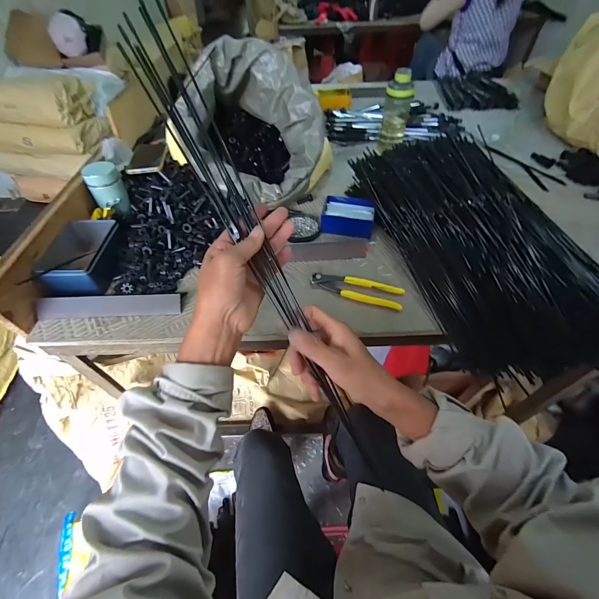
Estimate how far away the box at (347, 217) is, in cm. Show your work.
Opposite edges: (321, 213), (374, 220)
Physical size ≈ 11.6 cm
Apparent size = √((374 - 321)² + (220 - 213)²) = 53 px
Focal length ≈ 300 px
Depth = focal length × physical size / apparent size = 300 × 11.6 / 53 = 65.7 cm
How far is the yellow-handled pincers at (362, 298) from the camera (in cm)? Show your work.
Opposite edges: (312, 274), (402, 295)
Physical size ≈ 16.3 cm
Apparent size = √((402 - 312)² + (295 - 274)²) = 92 px
Depth = focal length × physical size / apparent size = 300 × 16.3 / 92 = 53.2 cm
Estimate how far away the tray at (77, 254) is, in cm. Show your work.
Opposite edges: (34, 267), (116, 267)
Physical size ≈ 15.4 cm
Apparent size = 116 - 34 = 82 px
Depth = focal length × physical size / apparent size = 300 × 15.4 / 82 = 56.3 cm
